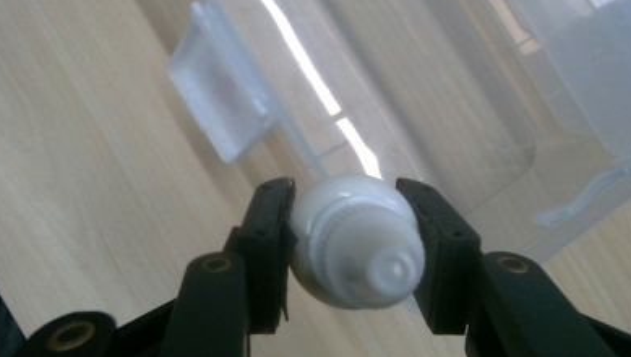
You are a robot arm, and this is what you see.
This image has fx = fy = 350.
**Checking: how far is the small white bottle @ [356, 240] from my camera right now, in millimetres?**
74 millimeters

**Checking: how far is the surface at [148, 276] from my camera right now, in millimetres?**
242 millimeters

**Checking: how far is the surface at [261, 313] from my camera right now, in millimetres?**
76 millimeters

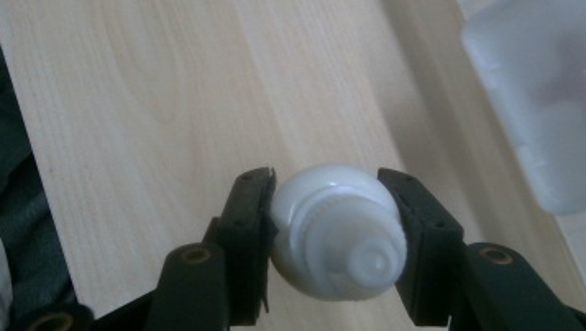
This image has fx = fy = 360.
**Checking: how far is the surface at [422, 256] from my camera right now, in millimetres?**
75 millimeters

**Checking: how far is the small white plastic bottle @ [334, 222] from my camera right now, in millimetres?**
75 millimeters

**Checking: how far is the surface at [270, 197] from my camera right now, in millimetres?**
93 millimeters

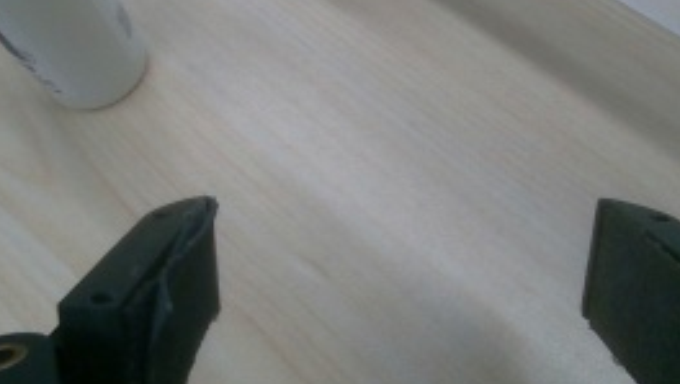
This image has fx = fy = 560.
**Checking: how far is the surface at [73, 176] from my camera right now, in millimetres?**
155 millimeters

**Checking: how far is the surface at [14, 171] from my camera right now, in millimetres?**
157 millimeters

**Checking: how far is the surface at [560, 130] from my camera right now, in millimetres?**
153 millimeters

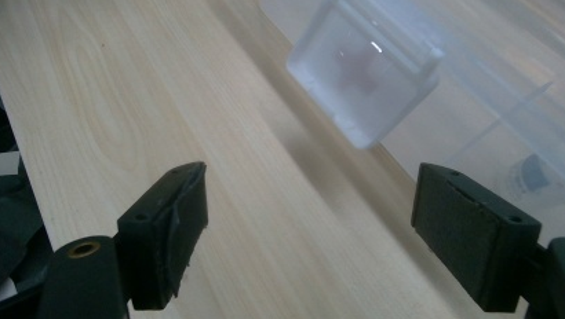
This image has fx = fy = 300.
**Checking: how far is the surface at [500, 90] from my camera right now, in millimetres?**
226 millimeters

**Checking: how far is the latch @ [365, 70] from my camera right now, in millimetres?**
142 millimeters

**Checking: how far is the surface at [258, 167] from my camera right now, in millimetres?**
202 millimeters

